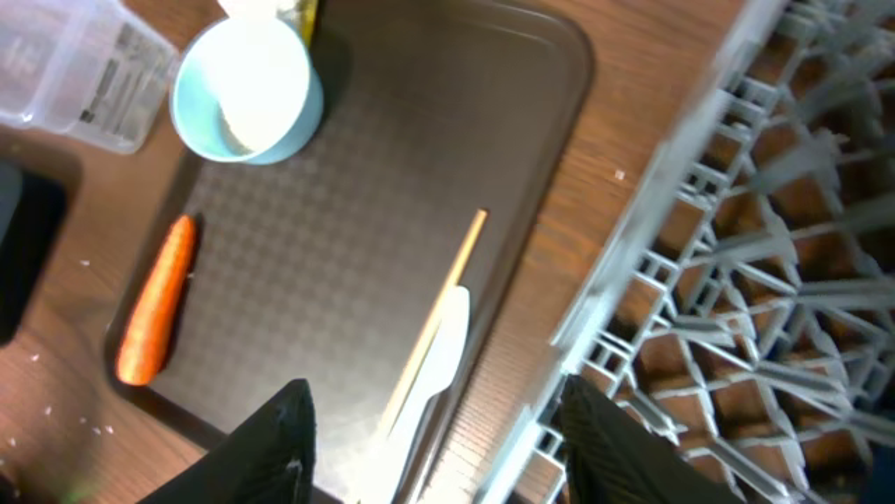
How far away does the orange carrot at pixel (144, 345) sit from the point where this was shot?
14.1 inches

Left or right: where is the orange carrot relative to the jaws?
left

